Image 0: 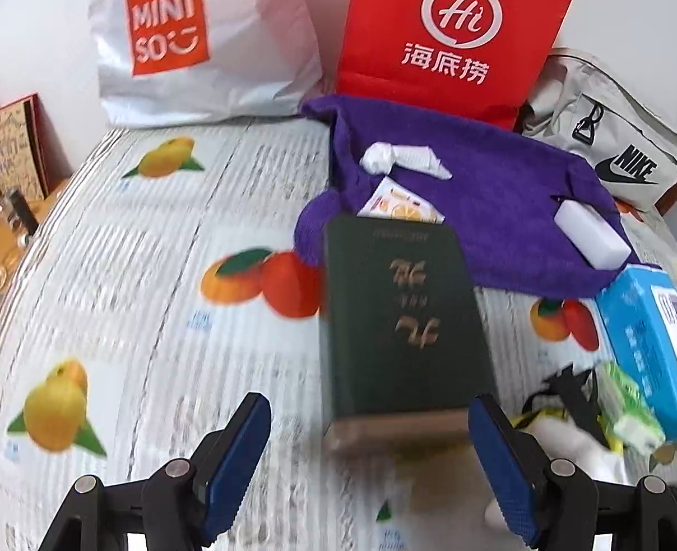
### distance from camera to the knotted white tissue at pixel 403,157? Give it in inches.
12.2 inches.

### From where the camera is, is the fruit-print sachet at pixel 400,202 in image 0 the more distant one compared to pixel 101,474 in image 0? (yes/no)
Yes.

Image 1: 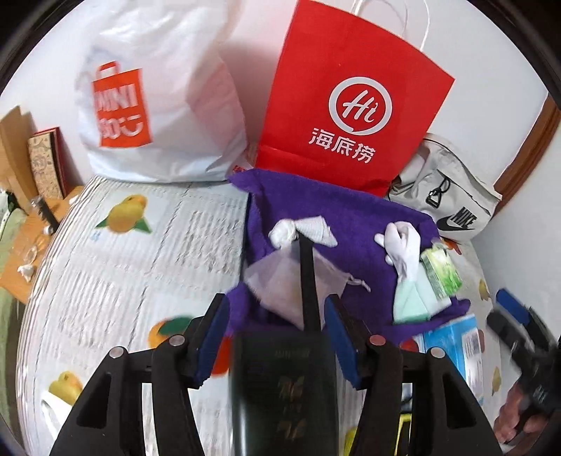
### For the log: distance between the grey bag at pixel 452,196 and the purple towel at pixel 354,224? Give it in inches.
8.8 inches.

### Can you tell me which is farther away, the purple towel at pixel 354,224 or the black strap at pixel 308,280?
The purple towel.

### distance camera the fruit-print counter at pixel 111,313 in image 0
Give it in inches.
7.8 inches.

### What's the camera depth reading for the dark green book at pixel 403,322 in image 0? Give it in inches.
6.0 inches.

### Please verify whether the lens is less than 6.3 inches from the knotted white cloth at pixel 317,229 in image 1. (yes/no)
No.

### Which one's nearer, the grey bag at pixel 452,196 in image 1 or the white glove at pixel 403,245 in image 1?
The white glove.

